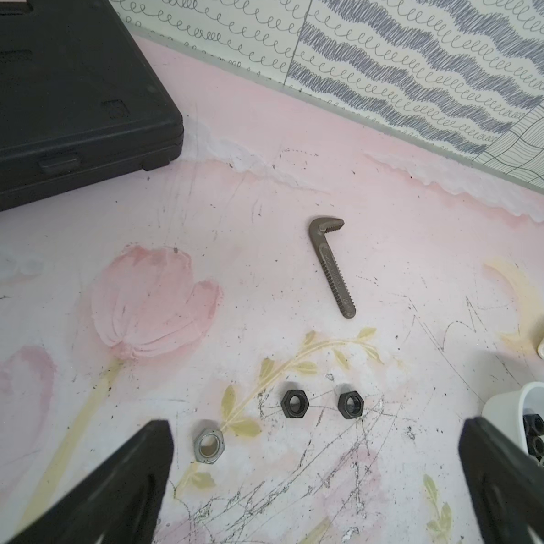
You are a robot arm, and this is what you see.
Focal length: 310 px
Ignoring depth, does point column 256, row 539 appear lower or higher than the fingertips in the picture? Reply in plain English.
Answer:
Point column 256, row 539 is lower in the picture.
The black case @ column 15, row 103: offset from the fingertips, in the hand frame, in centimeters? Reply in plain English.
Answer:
To get to the black case @ column 15, row 103: 27.4 cm to the left, 8.3 cm up and 24.7 cm forward.
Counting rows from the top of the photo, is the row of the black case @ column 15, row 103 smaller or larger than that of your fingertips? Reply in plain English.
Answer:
The row number is smaller for the black case @ column 15, row 103.
